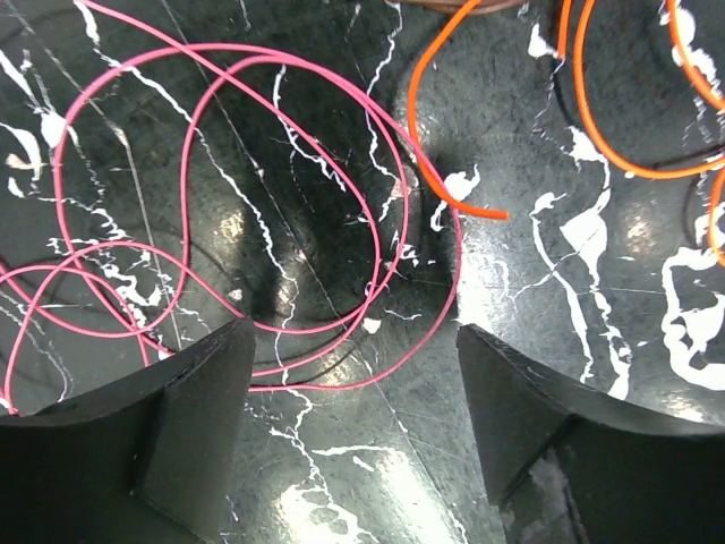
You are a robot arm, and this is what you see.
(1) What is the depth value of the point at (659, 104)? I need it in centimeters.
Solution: Around 13.5 centimeters
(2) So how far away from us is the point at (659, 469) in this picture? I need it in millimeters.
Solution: Around 53 millimeters
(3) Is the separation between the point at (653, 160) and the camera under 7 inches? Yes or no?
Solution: Yes
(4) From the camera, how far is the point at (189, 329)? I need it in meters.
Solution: Around 0.158 meters
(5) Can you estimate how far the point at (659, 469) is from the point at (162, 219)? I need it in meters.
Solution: Around 0.142 meters
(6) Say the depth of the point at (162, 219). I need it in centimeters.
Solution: Around 14.3 centimeters
